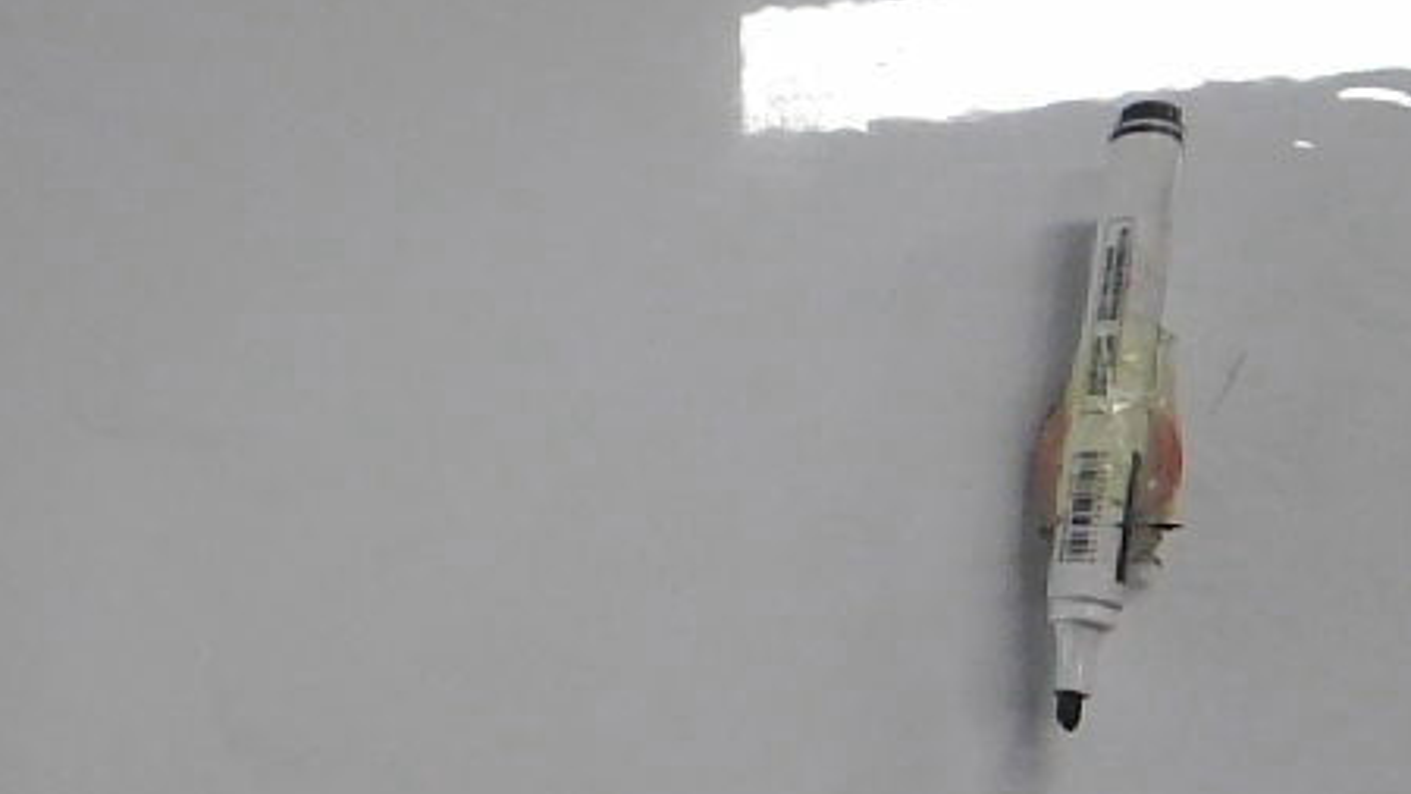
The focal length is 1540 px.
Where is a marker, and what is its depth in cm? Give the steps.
Pixel: (1111, 459)
Edge pixels: (1051, 415), (1174, 415)
Span in the image = 1174 - 1051 = 123 px
Physical span ≈ 2.5 cm
Distance = focal length · physical span / span in the image = 1540 · 2.5 / 123 = 31.3 cm
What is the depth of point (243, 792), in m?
0.337
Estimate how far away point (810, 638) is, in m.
0.335
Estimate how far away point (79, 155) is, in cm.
38.3
